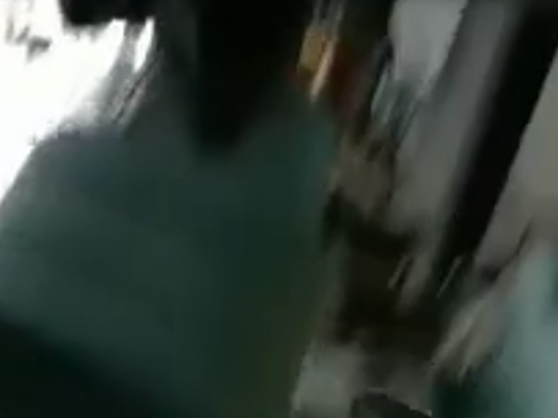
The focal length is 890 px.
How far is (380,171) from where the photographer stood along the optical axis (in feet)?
4.57

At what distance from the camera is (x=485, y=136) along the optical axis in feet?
3.32

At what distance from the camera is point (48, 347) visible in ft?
0.71

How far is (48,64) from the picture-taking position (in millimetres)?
4475

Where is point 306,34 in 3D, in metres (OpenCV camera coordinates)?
(0.009, -0.072, 0.387)

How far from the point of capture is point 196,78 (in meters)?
0.35

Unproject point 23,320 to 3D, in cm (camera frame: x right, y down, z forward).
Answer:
(-6.4, 2.8, 21.6)

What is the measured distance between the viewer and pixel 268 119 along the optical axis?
0.35 m

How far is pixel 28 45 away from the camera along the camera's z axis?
4407 mm

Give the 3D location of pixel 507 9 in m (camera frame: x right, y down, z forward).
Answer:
(0.218, -0.197, 0.971)

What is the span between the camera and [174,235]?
0.27 metres

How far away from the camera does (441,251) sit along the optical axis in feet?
3.57
